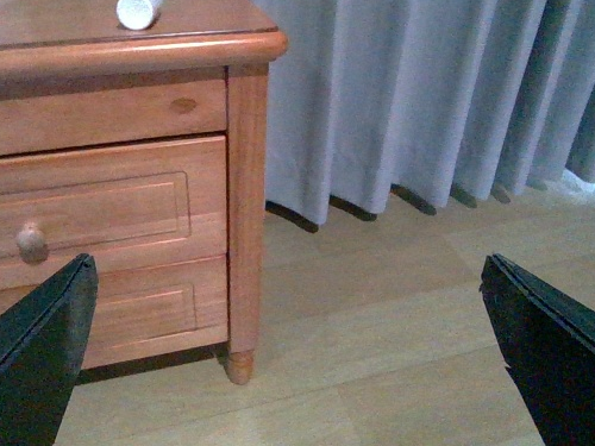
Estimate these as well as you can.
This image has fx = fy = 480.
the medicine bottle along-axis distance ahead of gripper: 33 cm
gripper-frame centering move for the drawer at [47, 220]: left 20 cm and down 20 cm
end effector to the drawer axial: 29 cm
